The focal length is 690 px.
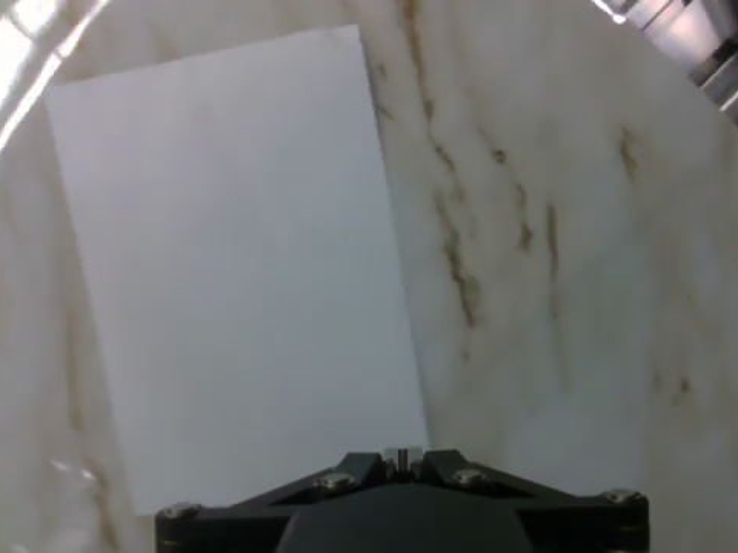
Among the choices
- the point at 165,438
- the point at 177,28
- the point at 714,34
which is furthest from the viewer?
the point at 165,438

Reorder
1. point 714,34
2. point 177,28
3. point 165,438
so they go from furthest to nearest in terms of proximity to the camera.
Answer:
1. point 165,438
2. point 177,28
3. point 714,34

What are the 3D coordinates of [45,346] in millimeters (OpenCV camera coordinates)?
(-218, 47, 489)

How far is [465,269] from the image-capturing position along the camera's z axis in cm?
43.5

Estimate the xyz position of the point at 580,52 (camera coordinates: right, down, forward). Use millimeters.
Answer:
(126, -134, 408)

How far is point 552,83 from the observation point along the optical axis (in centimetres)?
41.3

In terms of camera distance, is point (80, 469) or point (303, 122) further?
point (80, 469)

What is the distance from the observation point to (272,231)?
45.3 centimetres

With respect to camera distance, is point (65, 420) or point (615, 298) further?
point (65, 420)

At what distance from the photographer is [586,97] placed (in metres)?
0.411

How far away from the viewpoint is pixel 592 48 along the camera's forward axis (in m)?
0.407

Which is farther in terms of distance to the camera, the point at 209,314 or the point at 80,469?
the point at 80,469

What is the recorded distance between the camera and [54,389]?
492mm

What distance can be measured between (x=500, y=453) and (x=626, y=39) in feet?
0.878

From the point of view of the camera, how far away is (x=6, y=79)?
0.470 meters

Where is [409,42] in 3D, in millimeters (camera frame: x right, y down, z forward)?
(25, -144, 424)

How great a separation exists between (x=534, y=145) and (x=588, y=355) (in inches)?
5.34

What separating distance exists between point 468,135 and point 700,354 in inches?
7.74

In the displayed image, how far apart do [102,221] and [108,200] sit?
15 mm

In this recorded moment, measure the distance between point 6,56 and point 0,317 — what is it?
173 millimetres

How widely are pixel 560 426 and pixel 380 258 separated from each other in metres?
0.157

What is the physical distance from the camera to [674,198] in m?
0.409

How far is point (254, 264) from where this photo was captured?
0.457 metres
